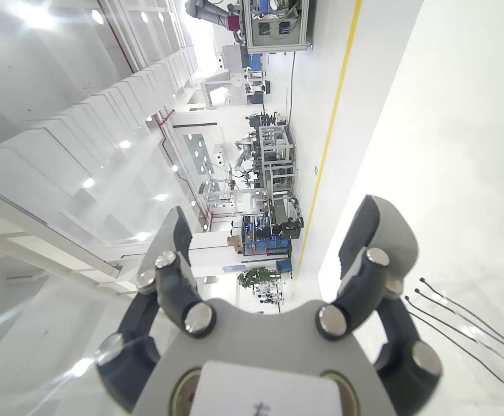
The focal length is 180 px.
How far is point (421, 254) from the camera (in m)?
0.265
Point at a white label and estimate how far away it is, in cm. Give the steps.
Position in the image: (271, 388)
Endpoints: (196, 388), (338, 388)
Apparent size = 338 - 196 = 142 px
Physical size ≈ 3.5 cm
Distance from the camera = focal length × physical size / apparent size = 180 × 3.5 / 142 = 4.4 cm
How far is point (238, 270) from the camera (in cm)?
569.9
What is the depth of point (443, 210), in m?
0.228
